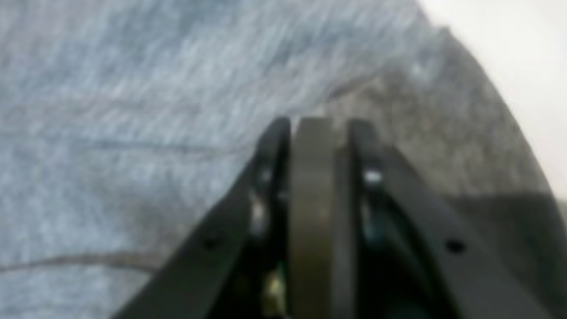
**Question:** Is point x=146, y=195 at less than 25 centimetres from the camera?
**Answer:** Yes.

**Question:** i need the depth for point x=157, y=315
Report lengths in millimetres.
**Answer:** Looks like 69 millimetres.

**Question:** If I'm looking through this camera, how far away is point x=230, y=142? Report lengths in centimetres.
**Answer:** Depth: 14.7 centimetres.

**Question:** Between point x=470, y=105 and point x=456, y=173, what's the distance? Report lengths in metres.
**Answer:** Close to 0.017 metres.

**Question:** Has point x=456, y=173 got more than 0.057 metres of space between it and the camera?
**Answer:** Yes.

